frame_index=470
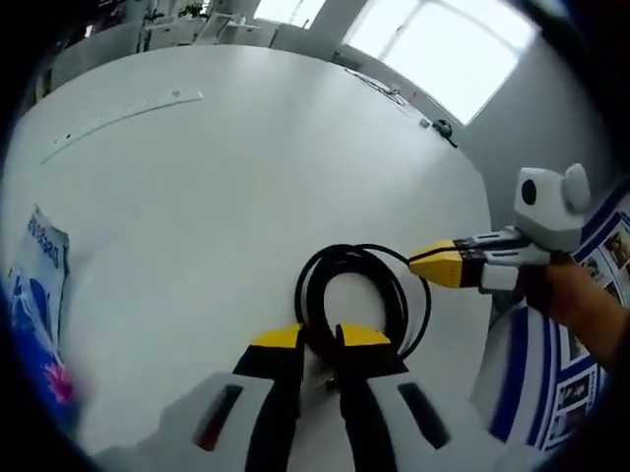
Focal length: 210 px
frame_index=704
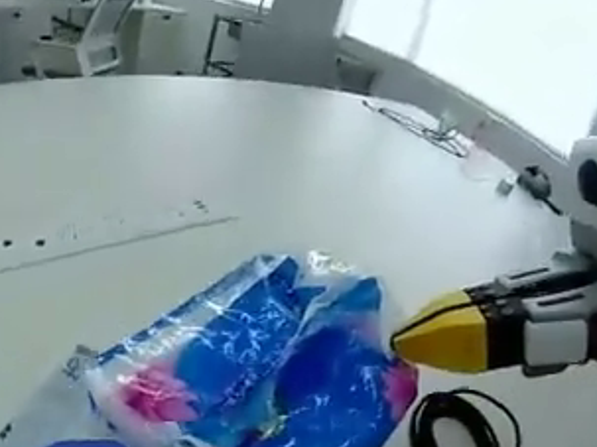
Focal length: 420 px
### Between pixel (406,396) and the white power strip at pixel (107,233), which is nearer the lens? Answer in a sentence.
The white power strip at pixel (107,233) and pixel (406,396) differ in depth, and the closer of them is pixel (406,396).

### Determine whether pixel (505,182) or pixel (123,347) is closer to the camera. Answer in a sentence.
The nearer to the camera, of pixel (505,182) and pixel (123,347), is pixel (123,347).

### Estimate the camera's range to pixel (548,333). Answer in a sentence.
Pixel (548,333) is at a depth of 16.6cm.

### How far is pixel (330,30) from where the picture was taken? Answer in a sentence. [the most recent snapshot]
The distance from the camera to pixel (330,30) is 271.6cm.

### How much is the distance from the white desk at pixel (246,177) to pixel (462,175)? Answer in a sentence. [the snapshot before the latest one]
The direct distance between the white desk at pixel (246,177) and pixel (462,175) works out to 83.7cm.

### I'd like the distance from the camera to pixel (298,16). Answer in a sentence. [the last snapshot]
The z-distance from the camera to pixel (298,16) is 284.6cm.

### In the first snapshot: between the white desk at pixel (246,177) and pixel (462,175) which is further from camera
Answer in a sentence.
Comparing how far the white desk at pixel (246,177) and pixel (462,175) are from the camera, the farther is pixel (462,175).

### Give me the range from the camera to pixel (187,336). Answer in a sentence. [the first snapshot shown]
The distance between the lens and pixel (187,336) is 9.7cm.

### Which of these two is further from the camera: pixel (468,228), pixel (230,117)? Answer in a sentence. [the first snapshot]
In terms of distance to the camera, between pixel (468,228) and pixel (230,117) the larger belongs to pixel (468,228).

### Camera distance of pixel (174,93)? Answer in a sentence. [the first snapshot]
From the lens, pixel (174,93) is about 21.5cm away.

